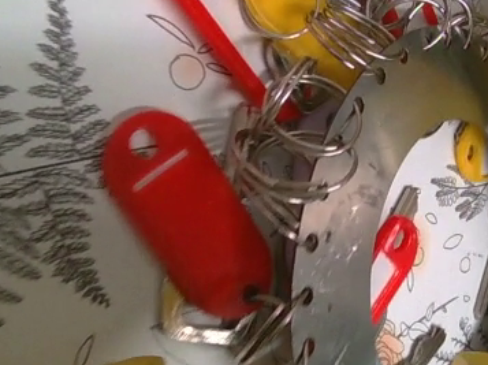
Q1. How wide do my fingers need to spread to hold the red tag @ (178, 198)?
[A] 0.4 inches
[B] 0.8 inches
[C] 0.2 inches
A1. B

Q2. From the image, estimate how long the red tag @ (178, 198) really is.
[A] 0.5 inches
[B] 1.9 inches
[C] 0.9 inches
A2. B

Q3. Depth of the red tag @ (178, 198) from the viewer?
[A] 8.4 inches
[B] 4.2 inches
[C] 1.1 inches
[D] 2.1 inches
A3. B

